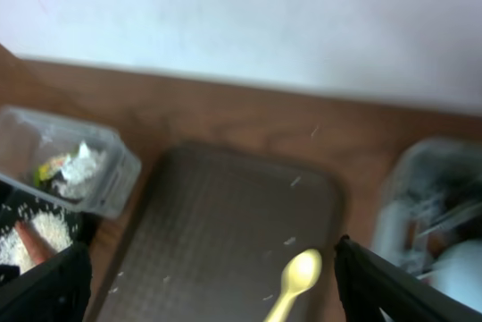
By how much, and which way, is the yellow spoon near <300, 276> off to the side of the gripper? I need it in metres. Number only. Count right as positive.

0.114

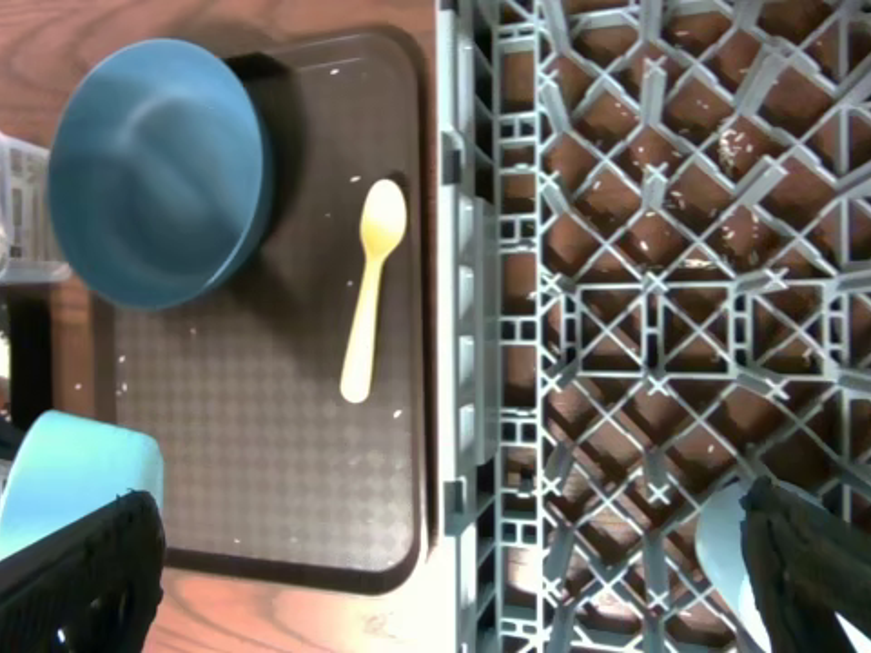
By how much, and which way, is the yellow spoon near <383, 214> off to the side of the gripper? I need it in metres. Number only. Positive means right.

-0.043

